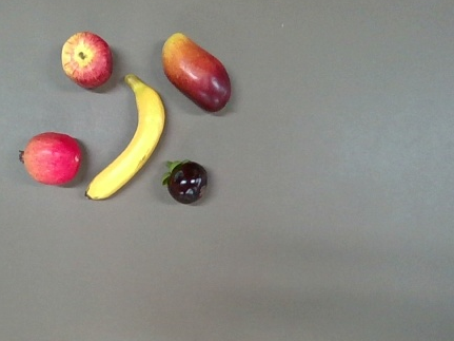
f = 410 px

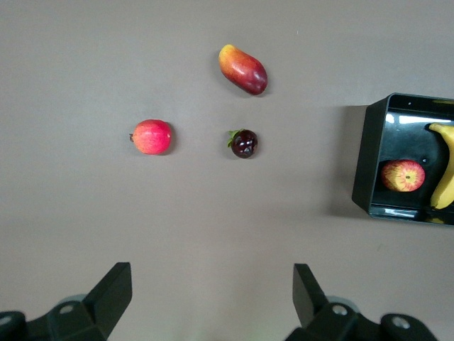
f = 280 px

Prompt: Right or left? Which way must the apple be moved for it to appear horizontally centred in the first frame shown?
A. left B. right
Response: B. right

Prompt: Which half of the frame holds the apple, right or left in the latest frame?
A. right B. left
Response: A. right

